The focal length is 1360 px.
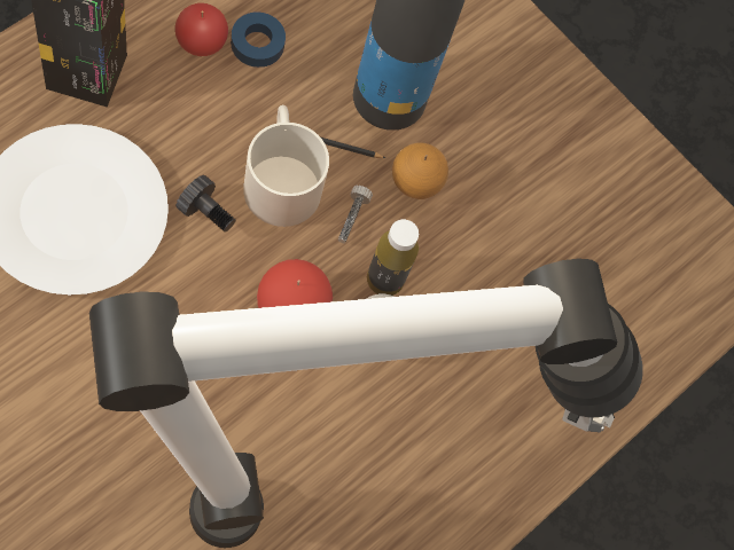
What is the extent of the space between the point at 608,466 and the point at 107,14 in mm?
1358

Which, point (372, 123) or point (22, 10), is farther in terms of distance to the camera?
point (22, 10)

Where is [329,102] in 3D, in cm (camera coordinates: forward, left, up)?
(159.6, 4.4, 20.2)

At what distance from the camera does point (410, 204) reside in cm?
156.2

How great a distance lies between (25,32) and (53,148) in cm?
15.8

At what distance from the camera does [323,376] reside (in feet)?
4.83

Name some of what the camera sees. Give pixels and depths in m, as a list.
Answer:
- bolt (204, 203): 1.492 m
- mug (286, 171): 1.551 m
- pencil (352, 148): 1.570 m

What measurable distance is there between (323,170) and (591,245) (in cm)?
32.6

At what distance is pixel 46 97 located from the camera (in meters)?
1.55

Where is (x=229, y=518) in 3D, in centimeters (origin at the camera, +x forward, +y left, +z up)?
(127.8, 12.8, -22.8)

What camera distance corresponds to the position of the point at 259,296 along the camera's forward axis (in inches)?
56.89

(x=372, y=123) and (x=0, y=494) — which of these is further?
(x=372, y=123)

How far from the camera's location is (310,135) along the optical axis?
1493 mm

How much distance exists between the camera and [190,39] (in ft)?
5.09

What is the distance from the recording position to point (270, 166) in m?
1.55

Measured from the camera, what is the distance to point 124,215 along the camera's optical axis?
1505 mm

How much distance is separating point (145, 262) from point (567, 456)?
503 millimetres

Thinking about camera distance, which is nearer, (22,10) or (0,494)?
(0,494)
